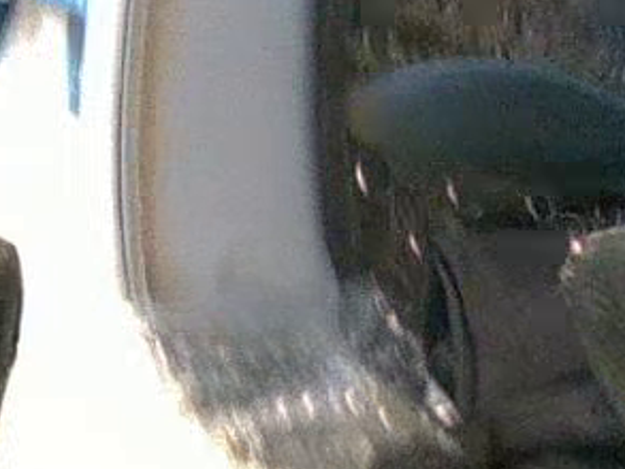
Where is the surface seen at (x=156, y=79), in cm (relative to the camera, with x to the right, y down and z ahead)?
(-4.6, -4.5, 25.0)

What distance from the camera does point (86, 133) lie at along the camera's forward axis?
243 millimetres

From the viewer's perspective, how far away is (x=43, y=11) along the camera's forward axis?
0.746 ft

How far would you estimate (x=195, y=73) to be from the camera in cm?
25.9

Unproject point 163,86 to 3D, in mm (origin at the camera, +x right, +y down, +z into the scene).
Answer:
(-44, -44, 252)

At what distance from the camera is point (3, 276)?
0.084 m

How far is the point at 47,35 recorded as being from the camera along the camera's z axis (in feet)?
0.755

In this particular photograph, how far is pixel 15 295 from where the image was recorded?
0.088 meters

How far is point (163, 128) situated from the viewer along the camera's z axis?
0.838ft

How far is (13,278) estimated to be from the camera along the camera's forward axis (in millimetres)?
87

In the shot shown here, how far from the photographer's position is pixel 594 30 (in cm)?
57.7
